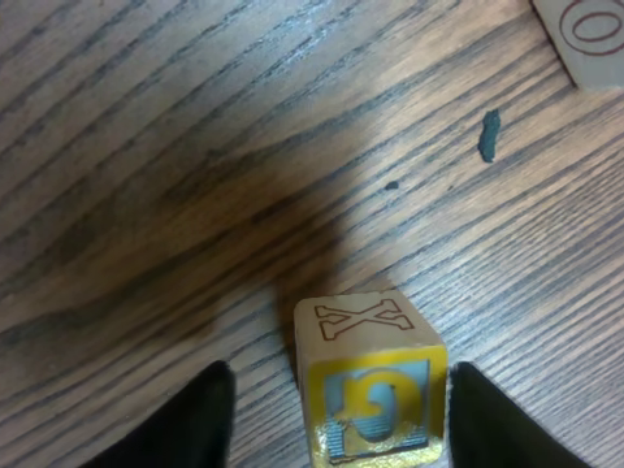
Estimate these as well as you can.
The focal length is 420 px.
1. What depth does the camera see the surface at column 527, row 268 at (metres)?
0.118
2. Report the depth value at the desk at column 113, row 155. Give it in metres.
0.098
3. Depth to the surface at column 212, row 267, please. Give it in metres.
0.107
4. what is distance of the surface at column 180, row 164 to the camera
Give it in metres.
0.100
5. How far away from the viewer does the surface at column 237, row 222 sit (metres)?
0.105
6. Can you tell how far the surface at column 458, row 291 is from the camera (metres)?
0.117
